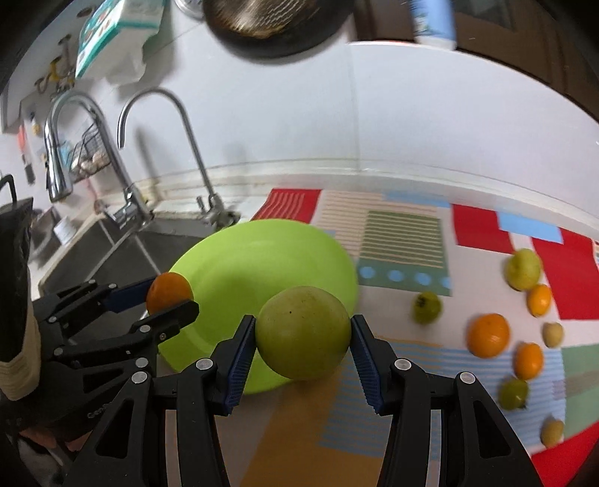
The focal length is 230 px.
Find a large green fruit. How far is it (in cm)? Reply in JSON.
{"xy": [303, 332], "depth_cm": 9.3}
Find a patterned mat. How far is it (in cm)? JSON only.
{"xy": [404, 240], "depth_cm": 27.2}
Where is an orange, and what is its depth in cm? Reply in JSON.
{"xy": [169, 290], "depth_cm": 15.2}
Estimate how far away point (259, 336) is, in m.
0.10
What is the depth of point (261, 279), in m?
0.26
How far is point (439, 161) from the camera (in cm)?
28.1
